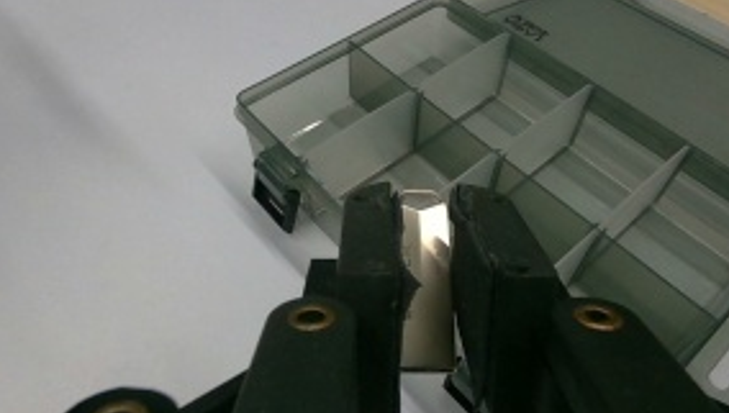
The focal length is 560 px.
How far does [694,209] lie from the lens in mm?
241

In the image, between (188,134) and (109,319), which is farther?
(188,134)

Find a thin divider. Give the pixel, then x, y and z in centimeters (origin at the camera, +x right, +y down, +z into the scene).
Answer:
[424,275], at (1.0, 1.1, 9.2)

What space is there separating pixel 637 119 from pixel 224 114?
201 millimetres

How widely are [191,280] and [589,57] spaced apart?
0.241 m

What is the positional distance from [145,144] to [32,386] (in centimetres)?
12.2

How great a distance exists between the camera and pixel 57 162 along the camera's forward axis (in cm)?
27.7

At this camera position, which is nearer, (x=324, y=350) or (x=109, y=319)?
(x=324, y=350)

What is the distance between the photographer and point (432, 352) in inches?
3.43

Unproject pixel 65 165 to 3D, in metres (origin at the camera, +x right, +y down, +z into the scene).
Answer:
(-0.147, -0.020, 0.276)

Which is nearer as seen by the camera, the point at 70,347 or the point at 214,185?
the point at 70,347

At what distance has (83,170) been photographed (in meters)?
0.273

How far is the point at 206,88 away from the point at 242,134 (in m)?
0.042

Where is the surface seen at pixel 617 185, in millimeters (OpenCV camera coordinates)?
(120, -10, 262)

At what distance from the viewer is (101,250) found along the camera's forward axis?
246 mm

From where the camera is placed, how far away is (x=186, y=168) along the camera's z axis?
274 mm

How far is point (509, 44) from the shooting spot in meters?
0.272

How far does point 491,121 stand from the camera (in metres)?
0.290
